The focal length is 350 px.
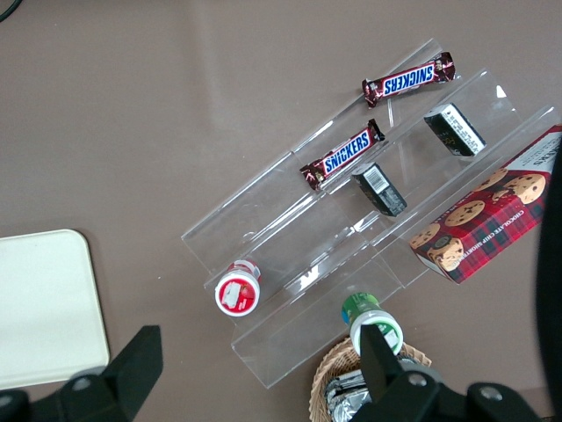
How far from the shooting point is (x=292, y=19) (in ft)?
1.841

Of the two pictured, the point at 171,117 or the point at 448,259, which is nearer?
the point at 448,259

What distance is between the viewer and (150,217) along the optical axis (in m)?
0.583

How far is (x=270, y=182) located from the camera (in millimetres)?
579

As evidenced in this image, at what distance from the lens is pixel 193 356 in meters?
0.605

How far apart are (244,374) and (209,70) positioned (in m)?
0.519

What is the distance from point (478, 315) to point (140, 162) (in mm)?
631

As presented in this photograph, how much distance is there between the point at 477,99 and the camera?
20.85 inches

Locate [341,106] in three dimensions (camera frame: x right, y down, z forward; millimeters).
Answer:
(90, -167, 574)

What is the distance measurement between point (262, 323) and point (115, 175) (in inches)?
13.31

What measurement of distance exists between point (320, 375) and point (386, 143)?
0.385m

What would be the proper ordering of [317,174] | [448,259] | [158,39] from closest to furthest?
[448,259] < [317,174] < [158,39]

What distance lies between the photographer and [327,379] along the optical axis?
1.948 ft

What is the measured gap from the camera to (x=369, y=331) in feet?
0.426

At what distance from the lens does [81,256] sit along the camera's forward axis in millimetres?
581

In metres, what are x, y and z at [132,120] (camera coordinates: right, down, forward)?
(-0.251, -0.144, 0.569)

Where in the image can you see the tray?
(44, 304)
